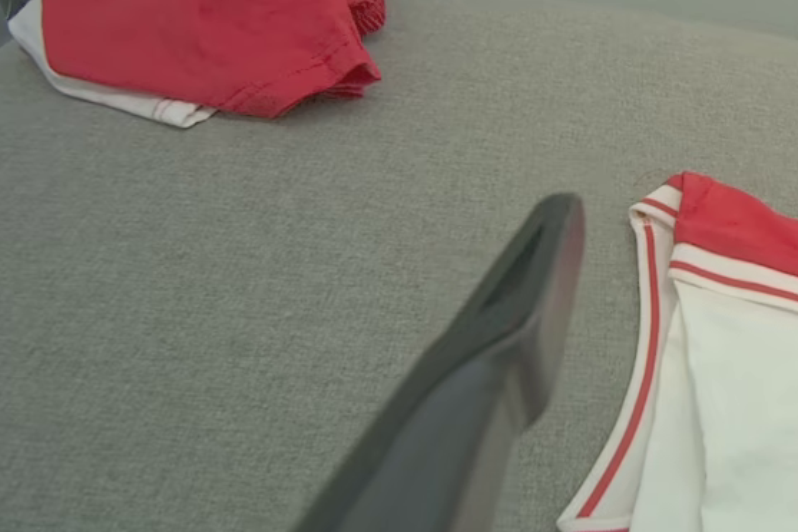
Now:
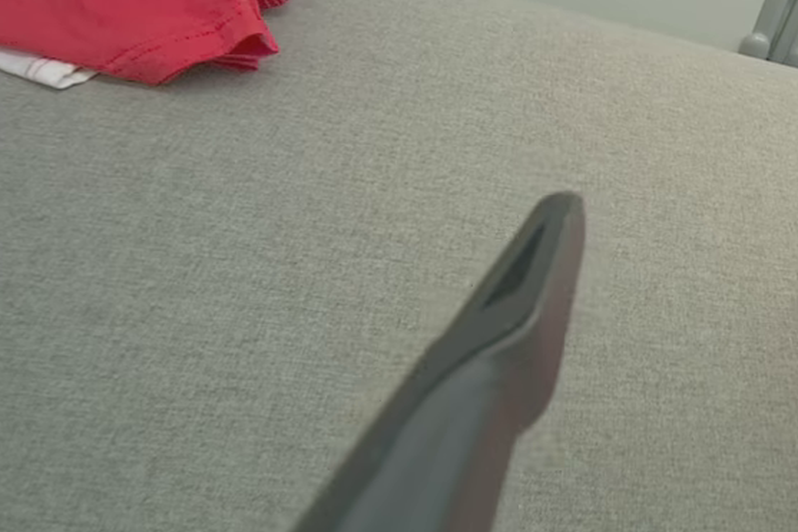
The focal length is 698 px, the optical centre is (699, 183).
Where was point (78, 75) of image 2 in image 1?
[200, 113]
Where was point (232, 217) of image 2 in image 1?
[355, 244]
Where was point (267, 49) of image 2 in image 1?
[371, 77]
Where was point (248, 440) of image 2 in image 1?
hidden
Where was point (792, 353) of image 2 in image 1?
out of view
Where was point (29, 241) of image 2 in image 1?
[174, 278]
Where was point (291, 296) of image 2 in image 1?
[417, 319]
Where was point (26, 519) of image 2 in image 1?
out of view
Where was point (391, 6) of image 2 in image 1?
[477, 22]
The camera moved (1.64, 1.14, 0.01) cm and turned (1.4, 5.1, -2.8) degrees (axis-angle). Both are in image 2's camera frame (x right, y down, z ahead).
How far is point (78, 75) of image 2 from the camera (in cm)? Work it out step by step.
In image 1: (200, 113)
Lens distortion: too large to triangulate
Depth ≈ 30.8 cm
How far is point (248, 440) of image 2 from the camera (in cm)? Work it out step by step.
In image 1: hidden, so can't triangulate
Depth ≈ 21.7 cm
